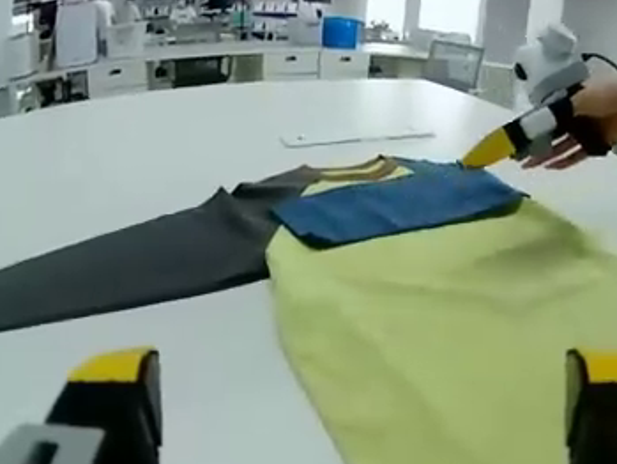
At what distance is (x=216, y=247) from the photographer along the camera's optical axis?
1.104ft

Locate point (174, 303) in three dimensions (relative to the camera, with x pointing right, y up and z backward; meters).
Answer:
(-0.105, -0.056, -0.274)

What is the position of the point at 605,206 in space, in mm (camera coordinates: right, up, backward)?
(435, 28, -422)

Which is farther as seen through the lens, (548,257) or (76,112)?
(76,112)

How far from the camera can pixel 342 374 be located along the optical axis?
22.2 centimetres

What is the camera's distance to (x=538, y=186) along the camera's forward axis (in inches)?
18.65

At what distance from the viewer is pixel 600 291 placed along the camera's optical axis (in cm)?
26.9

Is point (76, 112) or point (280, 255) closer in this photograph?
point (280, 255)

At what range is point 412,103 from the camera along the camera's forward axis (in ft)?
2.972

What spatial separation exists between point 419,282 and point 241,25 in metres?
5.983

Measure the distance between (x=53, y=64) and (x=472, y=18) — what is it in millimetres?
5541

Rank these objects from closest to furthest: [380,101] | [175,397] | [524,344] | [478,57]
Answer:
[175,397]
[524,344]
[380,101]
[478,57]

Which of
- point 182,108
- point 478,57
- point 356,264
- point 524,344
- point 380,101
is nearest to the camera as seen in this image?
point 524,344

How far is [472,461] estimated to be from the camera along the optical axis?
16.2cm

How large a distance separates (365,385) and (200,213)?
253 millimetres

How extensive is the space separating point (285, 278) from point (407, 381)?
125 millimetres

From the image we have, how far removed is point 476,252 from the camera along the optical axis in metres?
0.331

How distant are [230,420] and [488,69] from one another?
406.6 centimetres

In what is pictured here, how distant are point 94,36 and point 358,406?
98.76 inches

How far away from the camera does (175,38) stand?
358.2 cm

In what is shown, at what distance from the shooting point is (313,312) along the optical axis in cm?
26.6

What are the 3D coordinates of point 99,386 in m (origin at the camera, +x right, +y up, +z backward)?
(-0.058, -0.043, -0.083)

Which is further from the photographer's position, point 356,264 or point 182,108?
point 182,108
